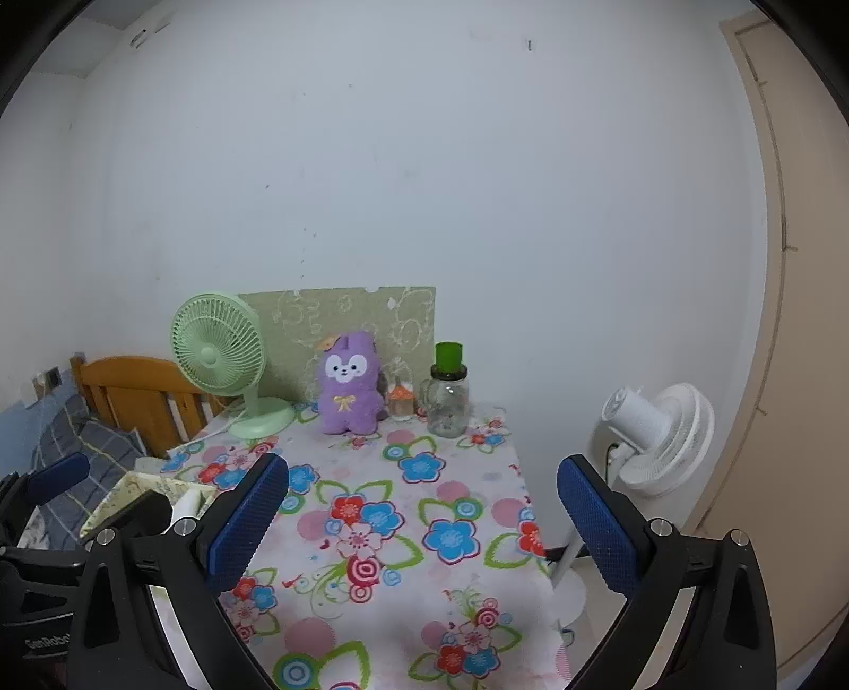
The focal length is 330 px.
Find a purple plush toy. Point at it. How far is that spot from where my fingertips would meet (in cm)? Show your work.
Where the fingertips would meet: at (424, 453), depth ≈ 12.9 cm
Purple plush toy: at (349, 384), depth ≈ 67.2 cm
Ahead = object depth - fingertip depth = 67.2 - 12.9 = 54.3 cm
Right of the fingertips ≈ -15.1 cm
Down from the fingertips ≈ 0.7 cm
Total distance = sqrt(ahead^2 + right^2 + down^2) = sqrt(54.3^2 + (-15.1)^2 + 0.7^2) = 56.4 cm
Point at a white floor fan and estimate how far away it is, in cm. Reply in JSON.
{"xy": [658, 434], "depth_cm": 58.8}
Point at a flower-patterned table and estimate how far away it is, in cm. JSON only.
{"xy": [371, 531], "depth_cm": 43.3}
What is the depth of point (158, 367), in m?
0.78
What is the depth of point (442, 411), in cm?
64.8
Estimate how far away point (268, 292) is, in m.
0.73
